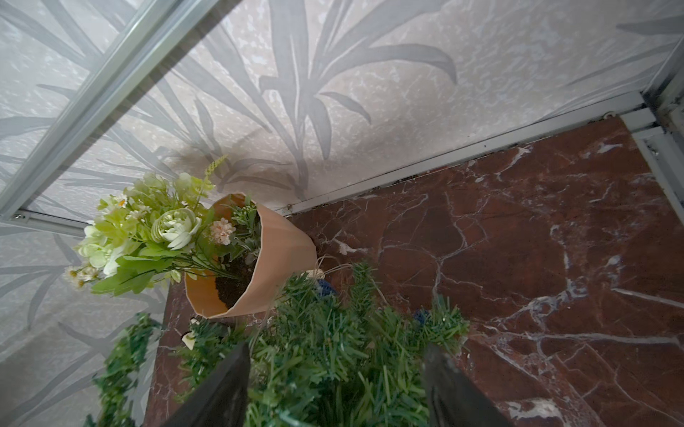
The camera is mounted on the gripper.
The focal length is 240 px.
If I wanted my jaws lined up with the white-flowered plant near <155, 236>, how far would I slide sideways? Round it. 23 cm to the left
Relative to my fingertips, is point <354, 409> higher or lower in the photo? Lower
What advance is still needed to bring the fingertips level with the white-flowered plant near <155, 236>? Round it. Approx. 20 cm
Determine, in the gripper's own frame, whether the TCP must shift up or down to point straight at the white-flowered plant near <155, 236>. Down
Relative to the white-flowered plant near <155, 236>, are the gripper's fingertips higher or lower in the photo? Lower
